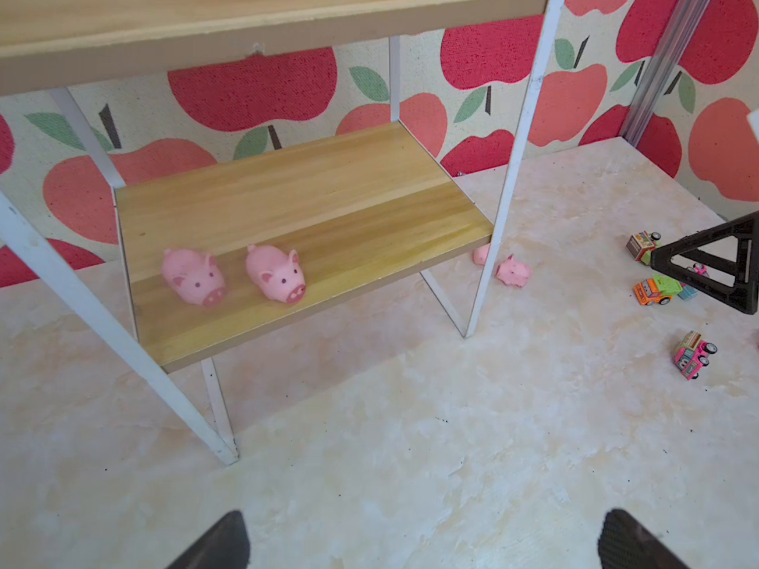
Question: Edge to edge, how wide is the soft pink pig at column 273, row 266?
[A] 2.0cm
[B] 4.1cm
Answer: [B]

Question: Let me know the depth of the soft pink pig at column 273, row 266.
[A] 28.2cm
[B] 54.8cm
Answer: [A]

